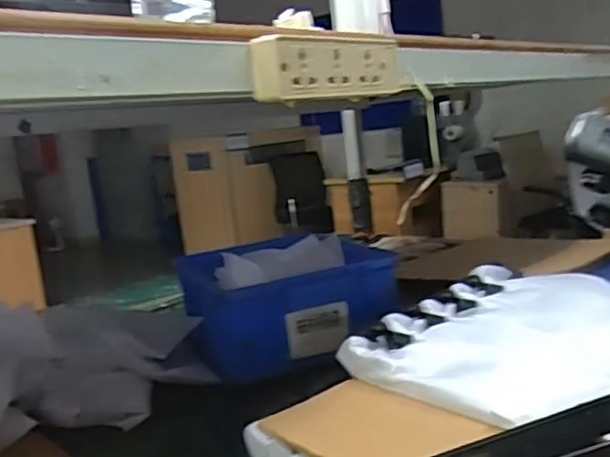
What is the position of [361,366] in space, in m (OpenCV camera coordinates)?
(0.068, 0.165, 0.745)

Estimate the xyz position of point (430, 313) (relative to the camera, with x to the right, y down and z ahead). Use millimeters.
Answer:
(175, 118, 864)

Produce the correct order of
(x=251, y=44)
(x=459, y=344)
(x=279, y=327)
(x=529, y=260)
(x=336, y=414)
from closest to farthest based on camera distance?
(x=251, y=44)
(x=336, y=414)
(x=459, y=344)
(x=279, y=327)
(x=529, y=260)

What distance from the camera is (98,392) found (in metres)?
0.858

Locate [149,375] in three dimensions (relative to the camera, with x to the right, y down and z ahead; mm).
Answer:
(-224, 213, 909)

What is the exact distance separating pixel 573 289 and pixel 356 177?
3.379ft

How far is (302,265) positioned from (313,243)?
0.095 meters

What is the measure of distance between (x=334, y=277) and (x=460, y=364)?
0.922 feet

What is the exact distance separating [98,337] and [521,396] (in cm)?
61.1

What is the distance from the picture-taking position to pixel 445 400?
67.7 centimetres

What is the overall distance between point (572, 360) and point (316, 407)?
283 millimetres

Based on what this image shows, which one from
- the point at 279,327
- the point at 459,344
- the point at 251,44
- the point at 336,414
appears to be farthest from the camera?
the point at 279,327

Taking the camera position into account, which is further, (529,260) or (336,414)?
(529,260)

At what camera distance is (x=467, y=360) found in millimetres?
724

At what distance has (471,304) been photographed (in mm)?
912

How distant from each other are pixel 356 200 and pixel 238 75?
144.5 cm

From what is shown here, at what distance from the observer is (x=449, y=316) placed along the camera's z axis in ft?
2.880

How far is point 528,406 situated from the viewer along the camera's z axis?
63.2 centimetres

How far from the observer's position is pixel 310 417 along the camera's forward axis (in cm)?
67.0

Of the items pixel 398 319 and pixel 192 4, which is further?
pixel 398 319

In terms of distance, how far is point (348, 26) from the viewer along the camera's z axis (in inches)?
43.25

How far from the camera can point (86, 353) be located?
0.907m
